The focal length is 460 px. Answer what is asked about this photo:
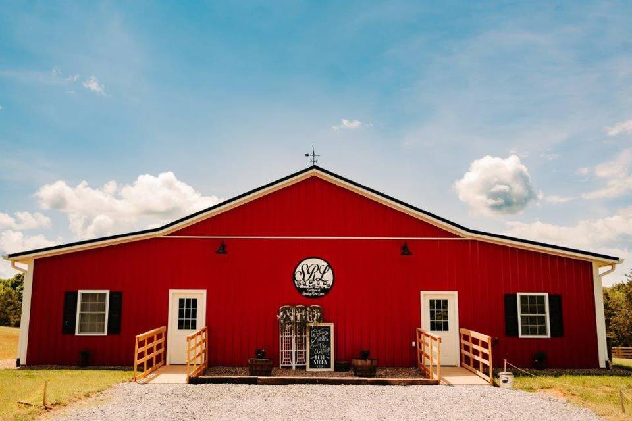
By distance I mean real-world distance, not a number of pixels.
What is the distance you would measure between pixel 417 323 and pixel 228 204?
6.24 metres

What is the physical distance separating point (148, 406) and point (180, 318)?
4.71 meters

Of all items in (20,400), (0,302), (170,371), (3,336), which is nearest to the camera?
(20,400)

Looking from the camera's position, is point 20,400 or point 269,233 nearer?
point 20,400

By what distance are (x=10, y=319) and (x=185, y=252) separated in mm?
38341

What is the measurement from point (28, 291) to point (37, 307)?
50 cm

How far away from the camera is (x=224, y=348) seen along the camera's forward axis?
12570 millimetres

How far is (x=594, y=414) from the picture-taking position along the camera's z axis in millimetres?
7898

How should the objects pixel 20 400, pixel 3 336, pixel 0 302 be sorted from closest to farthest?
pixel 20 400, pixel 3 336, pixel 0 302

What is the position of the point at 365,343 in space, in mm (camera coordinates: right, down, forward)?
(1361, 3633, 12633)

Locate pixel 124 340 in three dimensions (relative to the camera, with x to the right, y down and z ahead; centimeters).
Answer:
(-527, 357, 1267)

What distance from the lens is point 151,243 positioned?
43.0 ft

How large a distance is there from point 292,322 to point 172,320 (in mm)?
3408

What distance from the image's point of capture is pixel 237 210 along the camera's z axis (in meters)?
13.2

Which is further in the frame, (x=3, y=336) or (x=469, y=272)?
(x=3, y=336)

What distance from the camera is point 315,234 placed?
42.9ft

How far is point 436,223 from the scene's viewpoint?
13148 millimetres

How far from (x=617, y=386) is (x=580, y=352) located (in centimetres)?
273

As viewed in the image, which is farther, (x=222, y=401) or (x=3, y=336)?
(x=3, y=336)

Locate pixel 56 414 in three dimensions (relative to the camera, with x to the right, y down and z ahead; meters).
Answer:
(-4.24, 3.34, 7.54)

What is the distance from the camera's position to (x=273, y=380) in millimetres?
10242

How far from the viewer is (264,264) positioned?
13.0 meters

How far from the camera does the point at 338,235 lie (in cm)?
1310
